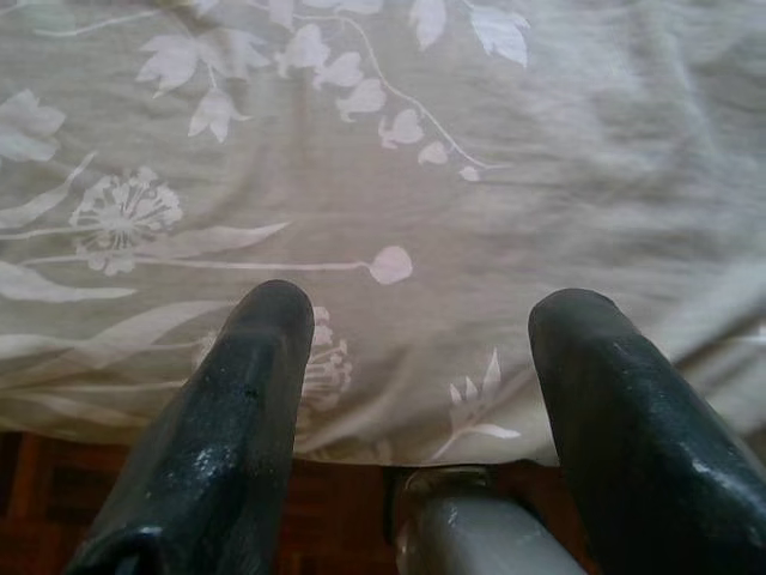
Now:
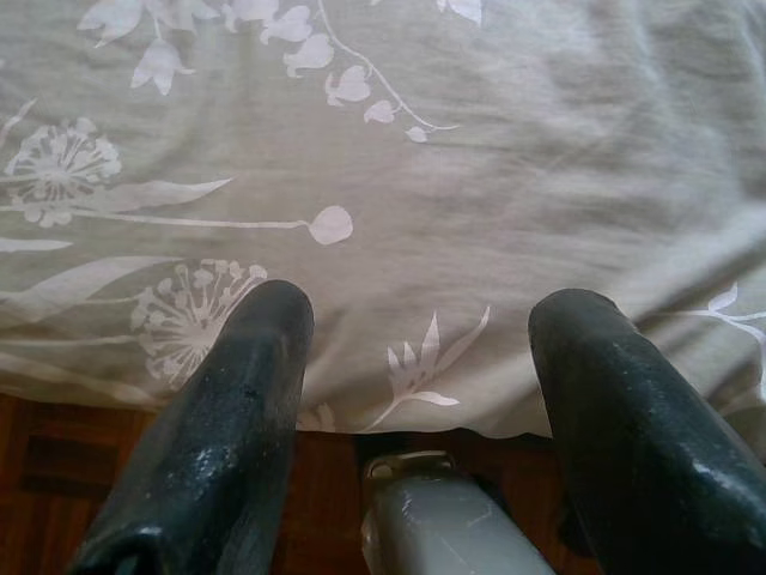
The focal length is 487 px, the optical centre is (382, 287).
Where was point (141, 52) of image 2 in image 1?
[197, 101]
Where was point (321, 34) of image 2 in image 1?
[372, 79]
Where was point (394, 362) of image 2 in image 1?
[456, 397]
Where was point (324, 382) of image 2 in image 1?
[387, 419]
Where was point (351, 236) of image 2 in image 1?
[411, 275]
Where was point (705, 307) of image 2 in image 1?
[756, 333]
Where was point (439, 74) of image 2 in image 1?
[489, 115]
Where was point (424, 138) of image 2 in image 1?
[476, 177]
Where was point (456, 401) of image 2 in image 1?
[517, 433]
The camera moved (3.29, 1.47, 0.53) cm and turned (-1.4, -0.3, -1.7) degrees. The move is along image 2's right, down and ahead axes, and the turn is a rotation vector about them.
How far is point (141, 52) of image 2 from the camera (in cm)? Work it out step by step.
Same point in image 1: (197, 101)
Lens distortion: small
With the camera's turn undone = (197, 101) rotated by (1.4, 0.3, 1.7) degrees = (204, 82)
Parallax in x = 204 − 141 = 63 px
Pixels from centre = 204 − 382 = -178 px
Depth = (focal length × move right − pixels from centre × move ahead) ÷ parallax = (487 × 3.29 − (-178) × 0.53) ÷ 63 = (1602.23 − (-94.34)) ÷ 63 = 1696.57 ÷ 63 = 26.9 cm
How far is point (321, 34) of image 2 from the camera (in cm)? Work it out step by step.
Same point in image 1: (372, 79)
Lens distortion: small
With the camera's turn undone = (372, 79) rotated by (1.4, 0.3, 1.7) degrees = (381, 65)
Parallax in x = 381 − 321 = 60 px
Pixels from centre = 381 − 382 = -1 px
Depth = (focal length × move right − pixels from centre × move ahead) ÷ parallax = (487 × 3.29 − (-1) × 0.53) ÷ 60 = (1602.23 − (-0.53)) ÷ 60 = 1602.76 ÷ 60 = 26.7 cm
